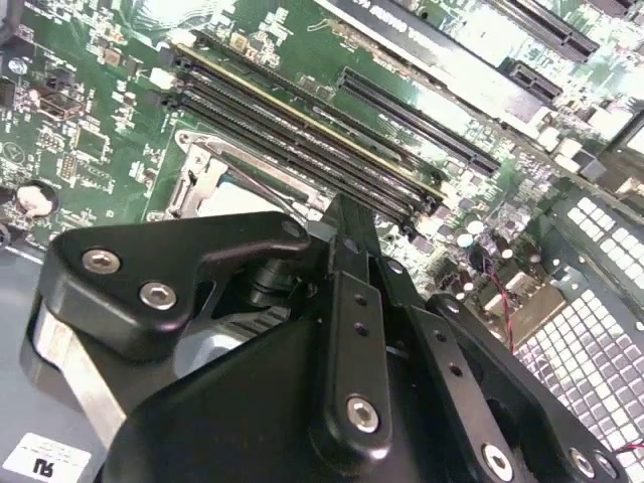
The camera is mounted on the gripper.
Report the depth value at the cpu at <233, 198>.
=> 22.2 centimeters.
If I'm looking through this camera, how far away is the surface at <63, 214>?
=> 24.5 centimeters.
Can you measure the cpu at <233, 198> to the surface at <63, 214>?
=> 11.4 centimeters.
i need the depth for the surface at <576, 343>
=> 18.8 centimeters.
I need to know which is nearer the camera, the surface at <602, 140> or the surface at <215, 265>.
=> The surface at <215, 265>.
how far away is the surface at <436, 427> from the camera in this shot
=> 7.6 centimeters.
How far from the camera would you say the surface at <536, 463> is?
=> 8.3 centimeters.
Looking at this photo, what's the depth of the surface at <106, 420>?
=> 6.6 centimeters.
